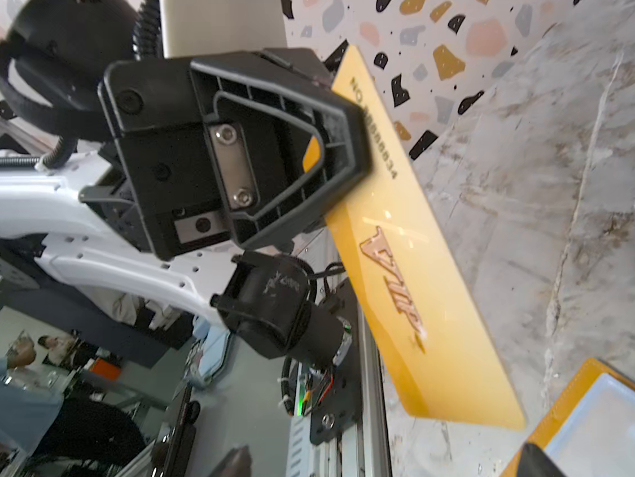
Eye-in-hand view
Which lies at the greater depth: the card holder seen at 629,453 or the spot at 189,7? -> the card holder seen at 629,453
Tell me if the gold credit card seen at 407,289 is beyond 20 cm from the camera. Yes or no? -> no
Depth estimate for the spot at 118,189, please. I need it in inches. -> around 11.5 in
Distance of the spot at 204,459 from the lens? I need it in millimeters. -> around 592 mm
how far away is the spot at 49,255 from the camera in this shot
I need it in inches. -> around 16.0 in
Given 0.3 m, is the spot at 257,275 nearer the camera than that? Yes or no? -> no
